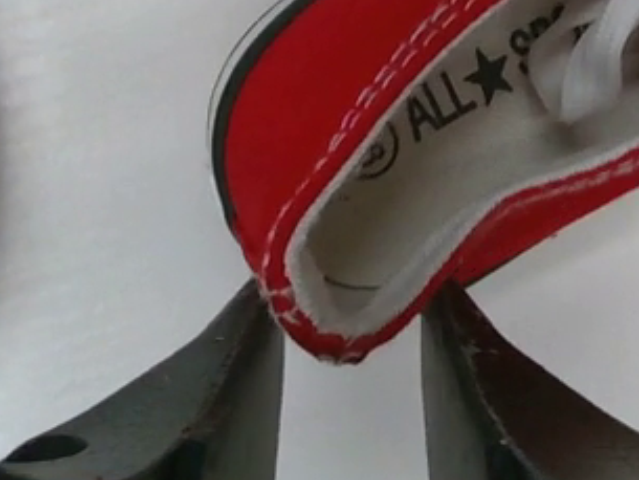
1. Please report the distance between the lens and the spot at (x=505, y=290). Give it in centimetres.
21.1 cm.
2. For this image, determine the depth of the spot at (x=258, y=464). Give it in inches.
Around 4.0 in.
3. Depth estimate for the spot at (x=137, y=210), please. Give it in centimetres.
The depth is 18.8 cm.
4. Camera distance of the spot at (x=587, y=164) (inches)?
The depth is 5.1 in.
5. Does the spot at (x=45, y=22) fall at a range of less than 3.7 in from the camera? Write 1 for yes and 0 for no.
0
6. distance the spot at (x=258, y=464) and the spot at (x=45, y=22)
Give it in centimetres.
Roughly 11.7 cm.
